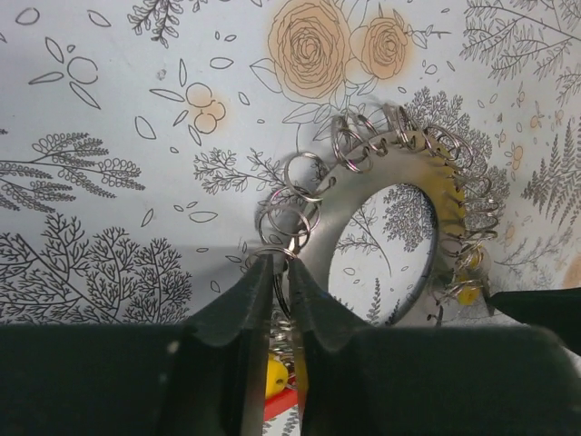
Which of the surface at (426, 289) and the surface at (215, 158) is the camera farther from? Answer in JSON.

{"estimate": "surface at (426, 289)"}

The surface at (527, 126): how much farther than the surface at (251, 332), in millimetres? Answer in JSON.

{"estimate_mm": 162}

Estimate depth: the surface at (176, 196). (in millimetres) Answer in JSON.

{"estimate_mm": 133}

